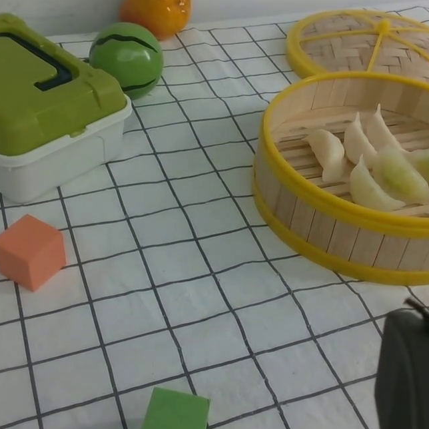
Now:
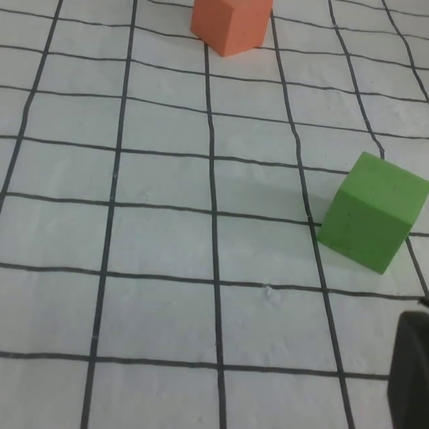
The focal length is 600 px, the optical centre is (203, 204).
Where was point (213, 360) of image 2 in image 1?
out of view
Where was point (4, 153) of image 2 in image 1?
out of view
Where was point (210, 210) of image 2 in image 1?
out of view
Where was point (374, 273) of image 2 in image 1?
out of view
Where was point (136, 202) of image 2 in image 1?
out of view
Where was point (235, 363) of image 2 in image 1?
out of view
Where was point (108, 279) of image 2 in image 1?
out of view
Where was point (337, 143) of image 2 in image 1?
[143, 352]
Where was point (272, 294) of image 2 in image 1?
out of view
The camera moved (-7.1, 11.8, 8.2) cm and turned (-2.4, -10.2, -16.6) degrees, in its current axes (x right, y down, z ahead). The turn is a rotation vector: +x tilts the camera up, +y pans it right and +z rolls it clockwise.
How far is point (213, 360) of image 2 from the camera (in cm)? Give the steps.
Same point in image 1: out of view, so can't triangulate
Depth ≈ 23.2 cm
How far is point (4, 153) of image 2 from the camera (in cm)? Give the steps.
Same point in image 1: out of view, so can't triangulate
Depth ≈ 29.4 cm
